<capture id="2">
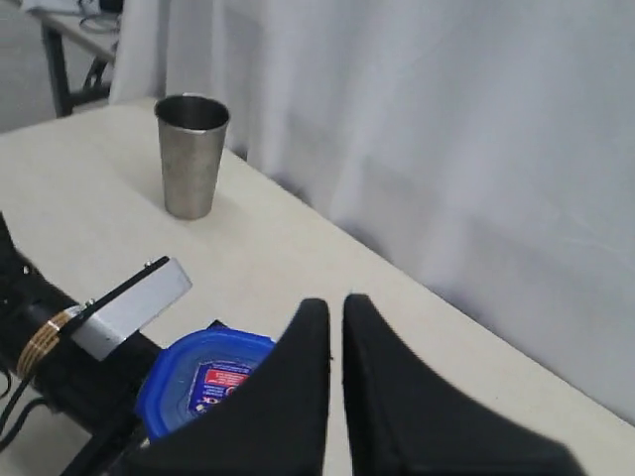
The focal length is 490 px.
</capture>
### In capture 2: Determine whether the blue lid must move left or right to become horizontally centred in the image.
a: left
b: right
b: right

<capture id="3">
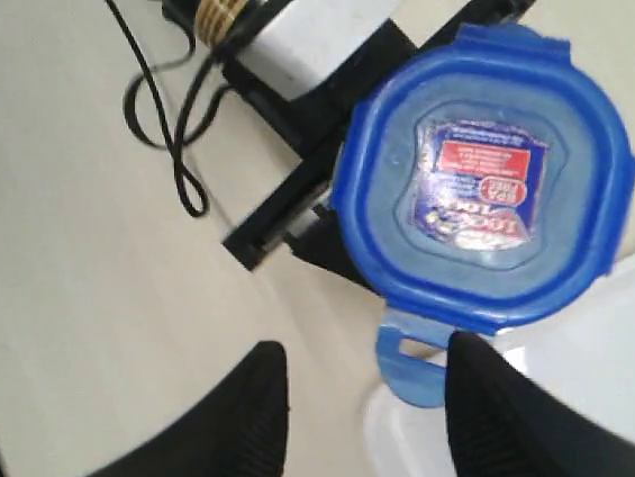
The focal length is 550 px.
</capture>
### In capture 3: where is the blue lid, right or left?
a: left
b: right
b: right

